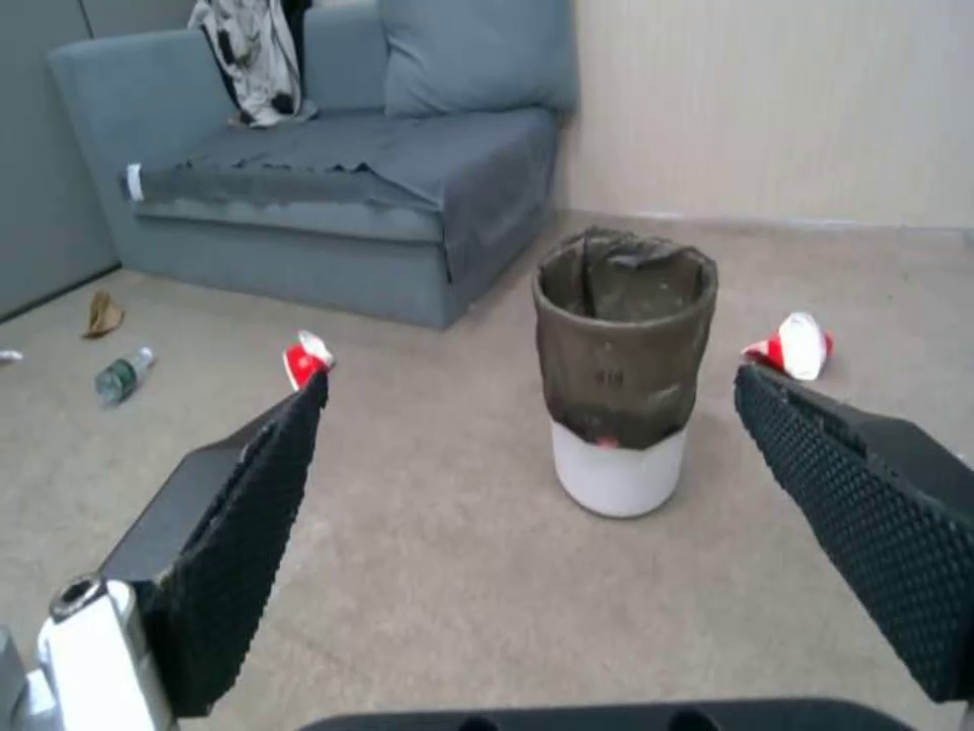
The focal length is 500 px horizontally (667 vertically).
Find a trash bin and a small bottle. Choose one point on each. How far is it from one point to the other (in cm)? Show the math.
Trash bin: pixel (624, 301), depth ≈ 83.1 cm
Small bottle: pixel (120, 379), depth ≈ 109.4 cm
Difference across the image ≈ 104.0 cm
Depth difference = 109.4 - 83.1 = 26.3 cm
Distance = √(difference across the image² + depth difference²) = √(104.0² + 26.3²) = 107.3 cm
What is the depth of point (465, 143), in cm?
130.0
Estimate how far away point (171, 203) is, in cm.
148.4
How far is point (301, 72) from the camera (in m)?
1.863
